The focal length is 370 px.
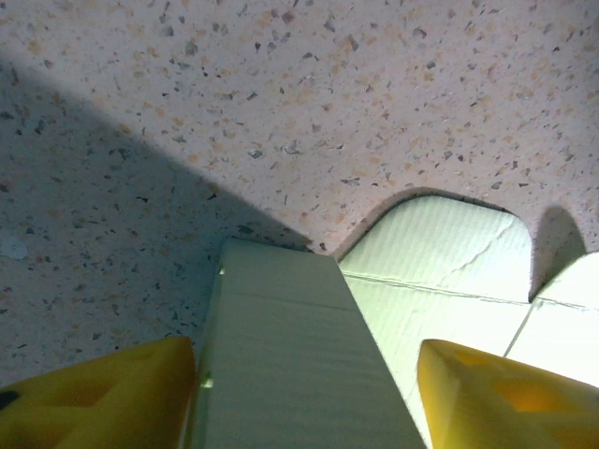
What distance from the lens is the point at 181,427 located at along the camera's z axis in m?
0.085

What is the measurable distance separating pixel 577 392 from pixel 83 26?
138 millimetres

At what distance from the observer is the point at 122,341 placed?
0.440 ft

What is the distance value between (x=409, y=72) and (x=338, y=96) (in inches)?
0.97

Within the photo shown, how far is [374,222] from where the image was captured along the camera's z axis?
13.6cm

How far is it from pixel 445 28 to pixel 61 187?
129 mm

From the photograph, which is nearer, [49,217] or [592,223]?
[49,217]

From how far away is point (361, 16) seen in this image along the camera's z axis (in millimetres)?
108

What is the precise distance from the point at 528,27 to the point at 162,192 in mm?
131

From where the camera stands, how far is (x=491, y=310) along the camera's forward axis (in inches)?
6.51

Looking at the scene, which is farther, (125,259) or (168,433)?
(125,259)

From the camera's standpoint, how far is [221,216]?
0.123 metres

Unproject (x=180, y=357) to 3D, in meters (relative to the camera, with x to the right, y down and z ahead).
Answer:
(-0.028, 0.031, 0.084)

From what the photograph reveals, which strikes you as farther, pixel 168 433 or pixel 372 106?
pixel 372 106

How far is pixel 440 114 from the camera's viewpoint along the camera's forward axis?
0.125m

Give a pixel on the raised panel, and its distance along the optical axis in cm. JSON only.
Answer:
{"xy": [290, 355], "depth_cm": 7.6}

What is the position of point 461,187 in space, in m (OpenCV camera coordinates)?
(0.061, -0.014, 0.137)

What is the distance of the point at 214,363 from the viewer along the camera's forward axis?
69 millimetres
